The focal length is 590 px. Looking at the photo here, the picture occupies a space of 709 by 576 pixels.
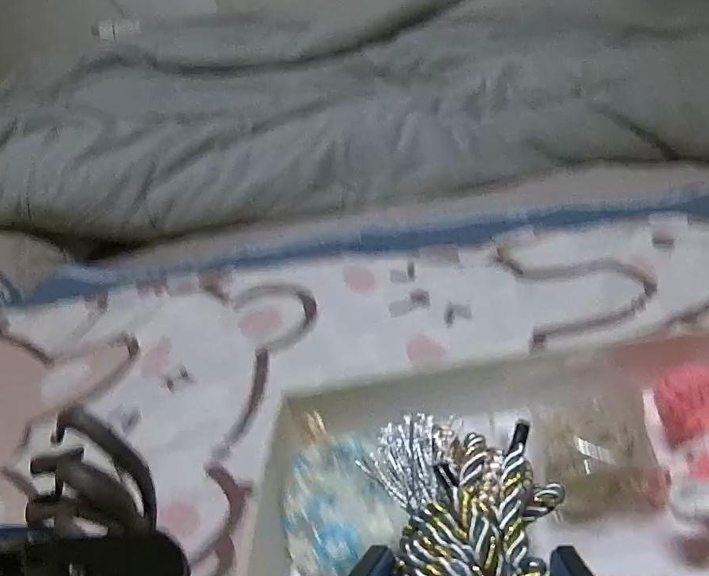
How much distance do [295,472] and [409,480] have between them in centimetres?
21.9

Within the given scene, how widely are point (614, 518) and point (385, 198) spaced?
0.547 meters

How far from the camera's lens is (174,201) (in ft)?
2.623

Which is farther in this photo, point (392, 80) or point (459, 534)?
point (392, 80)

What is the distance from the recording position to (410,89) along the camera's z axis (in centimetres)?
85.3

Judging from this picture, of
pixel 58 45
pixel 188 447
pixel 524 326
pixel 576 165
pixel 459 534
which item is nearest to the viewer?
pixel 459 534

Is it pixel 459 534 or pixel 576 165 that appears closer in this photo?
pixel 459 534

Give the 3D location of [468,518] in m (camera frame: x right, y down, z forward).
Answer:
(0.025, 0.052, 0.126)

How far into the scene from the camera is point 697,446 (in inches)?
11.00

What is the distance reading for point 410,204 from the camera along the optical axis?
2.469 feet

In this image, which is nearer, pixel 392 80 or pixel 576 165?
pixel 576 165

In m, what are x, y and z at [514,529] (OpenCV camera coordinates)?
(0.035, 0.054, 0.121)

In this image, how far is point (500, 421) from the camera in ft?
1.254

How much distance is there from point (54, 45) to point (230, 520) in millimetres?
1072

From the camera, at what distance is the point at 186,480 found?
0.404 m

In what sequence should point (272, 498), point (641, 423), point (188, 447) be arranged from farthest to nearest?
point (188, 447) > point (272, 498) > point (641, 423)

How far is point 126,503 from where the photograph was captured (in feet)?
0.505

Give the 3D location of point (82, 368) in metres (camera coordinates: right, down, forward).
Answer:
(-0.287, 0.069, 0.572)

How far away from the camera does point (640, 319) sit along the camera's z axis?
44.5 centimetres

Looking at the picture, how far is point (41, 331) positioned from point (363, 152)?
46.1 centimetres

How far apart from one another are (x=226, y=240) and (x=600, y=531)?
613 mm

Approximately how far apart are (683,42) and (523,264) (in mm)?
610

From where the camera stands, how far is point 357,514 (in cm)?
31.3
